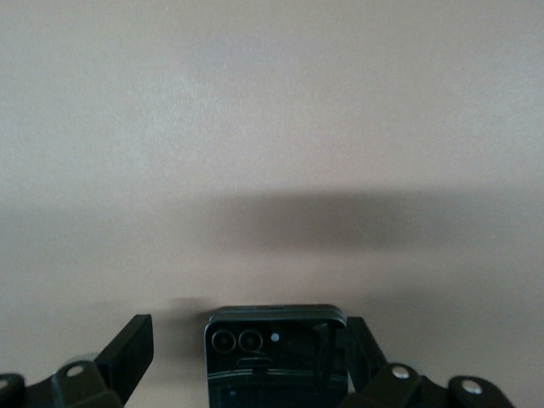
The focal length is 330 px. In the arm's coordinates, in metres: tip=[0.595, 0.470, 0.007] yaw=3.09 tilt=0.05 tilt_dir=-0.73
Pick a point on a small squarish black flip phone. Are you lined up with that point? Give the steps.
Small squarish black flip phone: at (277, 356)
Where the gripper would land: (252, 325)
Offset right in the picture ~ 0.013 m
Offset up in the picture ~ -0.017 m
Picture right, in the arm's axes = (cos(yaw), sin(yaw)) = (cos(3.09), sin(3.09)) = (-0.999, 0.052)
Picture up, in the arm's axes = (-sin(yaw), cos(yaw)) = (-0.052, -0.999)
Move = offset right * picture right + offset up * picture up = 0.013 * (-0.999, 0.052) + (-0.017) * (-0.052, -0.999) = (-0.012, 0.018) m
Goal = tip + move = (0.595, 0.470) + (-0.012, 0.018) = (0.583, 0.488) m
Distance to move = sqrt((-0.012)**2 + 0.018**2) = 0.022 m
Lined up (within 0.02 m)? 0.022 >= 0.02, so no
